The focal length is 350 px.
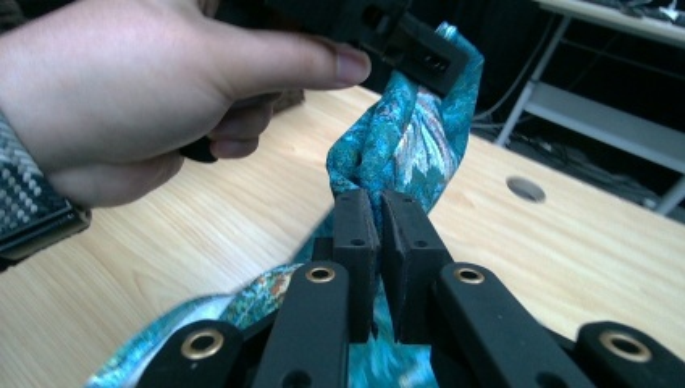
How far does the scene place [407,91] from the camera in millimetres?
157

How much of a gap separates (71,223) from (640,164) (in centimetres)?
228.3

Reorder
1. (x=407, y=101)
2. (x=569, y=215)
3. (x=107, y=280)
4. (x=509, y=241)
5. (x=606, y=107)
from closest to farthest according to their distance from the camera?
(x=407, y=101) → (x=107, y=280) → (x=509, y=241) → (x=569, y=215) → (x=606, y=107)

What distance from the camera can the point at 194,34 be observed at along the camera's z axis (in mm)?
119

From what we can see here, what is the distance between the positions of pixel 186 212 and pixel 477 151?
1.274 feet

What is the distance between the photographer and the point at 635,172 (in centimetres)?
177.3

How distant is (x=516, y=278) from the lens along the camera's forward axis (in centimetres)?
32.4

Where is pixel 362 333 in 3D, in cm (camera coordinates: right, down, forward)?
(0.5, 3.1, 7.7)

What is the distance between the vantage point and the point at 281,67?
13.2 cm

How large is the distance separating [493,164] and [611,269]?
18.4cm

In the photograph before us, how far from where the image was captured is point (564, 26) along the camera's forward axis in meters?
1.442

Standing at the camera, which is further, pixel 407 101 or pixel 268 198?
pixel 268 198

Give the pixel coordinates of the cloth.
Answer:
(412, 146)

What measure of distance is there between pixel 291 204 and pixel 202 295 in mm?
124

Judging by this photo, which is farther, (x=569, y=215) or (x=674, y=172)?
(x=674, y=172)

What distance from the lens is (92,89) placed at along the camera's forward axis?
4.48 inches

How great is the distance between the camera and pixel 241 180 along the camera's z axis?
0.370 metres

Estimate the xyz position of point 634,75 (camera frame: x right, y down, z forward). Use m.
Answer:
(1.249, -0.507, 1.489)
